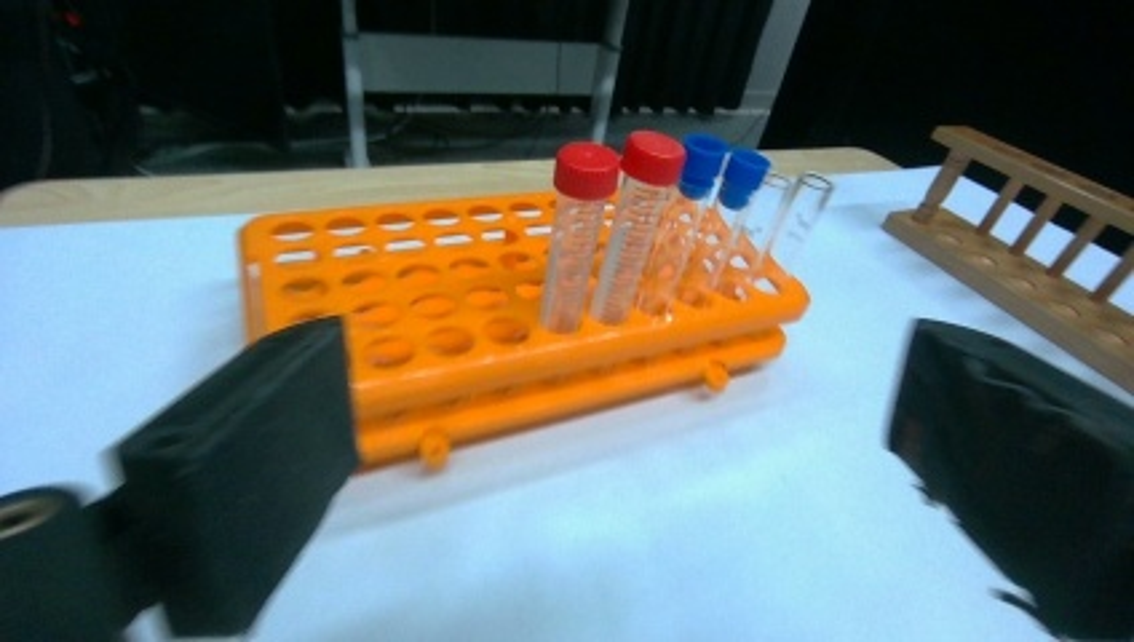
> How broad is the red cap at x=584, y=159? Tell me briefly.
Something like 2.1 centimetres.
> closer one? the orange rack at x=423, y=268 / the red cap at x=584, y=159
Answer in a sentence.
The red cap is in front.
